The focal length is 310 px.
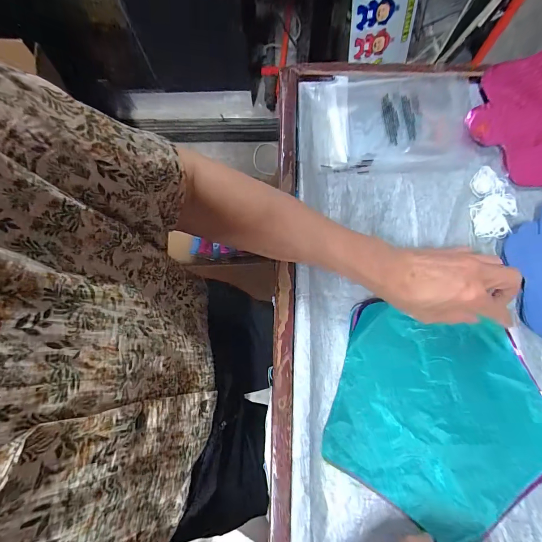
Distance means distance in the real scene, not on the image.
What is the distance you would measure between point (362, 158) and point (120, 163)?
11.83 inches

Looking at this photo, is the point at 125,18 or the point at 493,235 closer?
the point at 493,235

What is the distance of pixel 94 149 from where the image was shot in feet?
0.709

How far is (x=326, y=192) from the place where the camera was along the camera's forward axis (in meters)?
0.400

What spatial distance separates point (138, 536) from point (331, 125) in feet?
1.557

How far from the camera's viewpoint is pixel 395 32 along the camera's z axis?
0.959 meters

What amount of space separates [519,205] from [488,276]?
15.2 centimetres

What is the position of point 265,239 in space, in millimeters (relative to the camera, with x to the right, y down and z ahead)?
(-6, -31, 308)

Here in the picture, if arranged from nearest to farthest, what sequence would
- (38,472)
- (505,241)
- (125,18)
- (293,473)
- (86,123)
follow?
(38,472), (86,123), (293,473), (505,241), (125,18)

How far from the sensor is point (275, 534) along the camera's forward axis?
0.961 feet

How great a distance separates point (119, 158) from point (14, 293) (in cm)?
11.6

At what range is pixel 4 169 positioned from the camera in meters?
0.168

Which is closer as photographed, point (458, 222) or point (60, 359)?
point (60, 359)

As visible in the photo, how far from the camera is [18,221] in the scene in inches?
7.33

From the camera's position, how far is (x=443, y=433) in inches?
12.66

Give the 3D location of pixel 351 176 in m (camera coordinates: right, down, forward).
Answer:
(0.106, -0.125, 0.406)

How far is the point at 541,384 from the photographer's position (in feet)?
1.088

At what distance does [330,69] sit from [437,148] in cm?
18.5

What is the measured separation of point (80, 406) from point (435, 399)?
33.0cm

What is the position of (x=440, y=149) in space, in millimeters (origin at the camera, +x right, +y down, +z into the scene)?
(228, -164, 416)

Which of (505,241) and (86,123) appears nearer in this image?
(86,123)

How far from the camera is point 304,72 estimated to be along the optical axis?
436mm

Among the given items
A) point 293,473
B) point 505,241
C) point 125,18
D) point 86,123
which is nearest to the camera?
point 86,123
